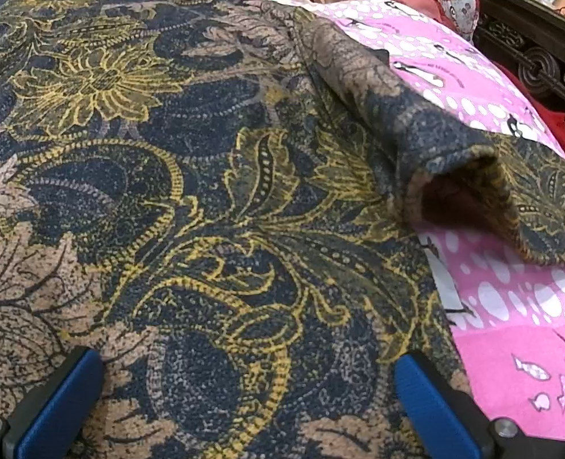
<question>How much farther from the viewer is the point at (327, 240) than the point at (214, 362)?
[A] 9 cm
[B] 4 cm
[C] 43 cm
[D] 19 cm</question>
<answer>B</answer>
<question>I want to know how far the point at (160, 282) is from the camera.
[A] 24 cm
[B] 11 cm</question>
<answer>B</answer>
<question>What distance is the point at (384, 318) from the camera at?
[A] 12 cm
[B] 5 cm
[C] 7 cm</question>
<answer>A</answer>
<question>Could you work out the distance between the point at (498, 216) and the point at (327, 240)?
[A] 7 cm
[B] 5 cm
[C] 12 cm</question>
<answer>A</answer>
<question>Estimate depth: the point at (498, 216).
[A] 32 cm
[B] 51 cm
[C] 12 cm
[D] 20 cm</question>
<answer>C</answer>
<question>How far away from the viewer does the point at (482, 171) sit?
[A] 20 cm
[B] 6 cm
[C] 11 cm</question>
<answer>C</answer>
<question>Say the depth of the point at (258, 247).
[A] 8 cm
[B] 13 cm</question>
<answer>B</answer>
